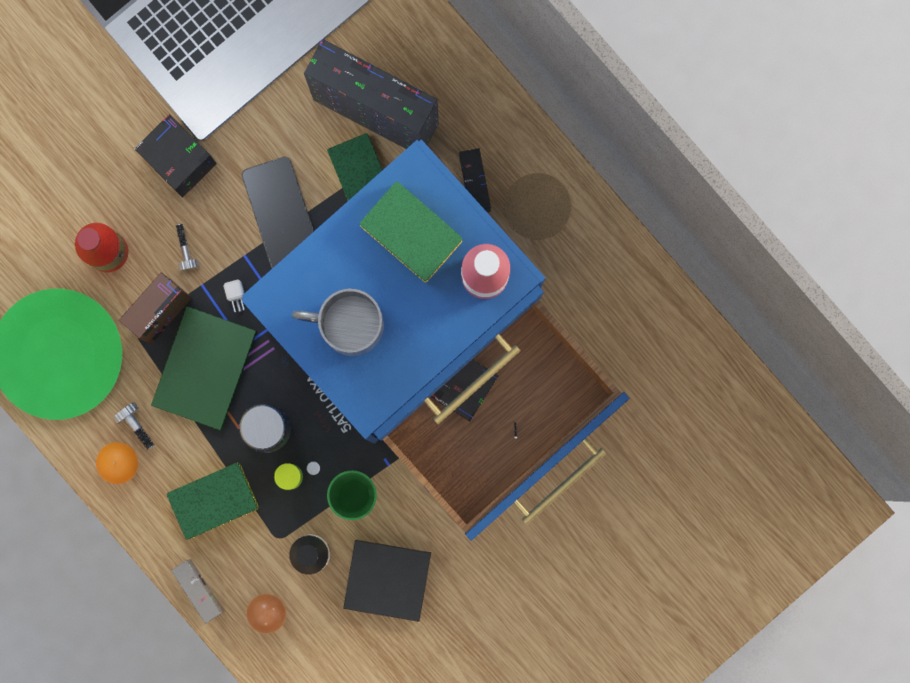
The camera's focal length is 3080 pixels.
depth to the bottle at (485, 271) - 372 cm
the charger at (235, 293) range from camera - 437 cm
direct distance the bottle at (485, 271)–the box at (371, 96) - 50 cm
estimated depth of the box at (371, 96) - 412 cm
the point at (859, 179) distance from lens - 509 cm
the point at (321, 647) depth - 438 cm
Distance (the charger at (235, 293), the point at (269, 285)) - 43 cm
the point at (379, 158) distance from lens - 441 cm
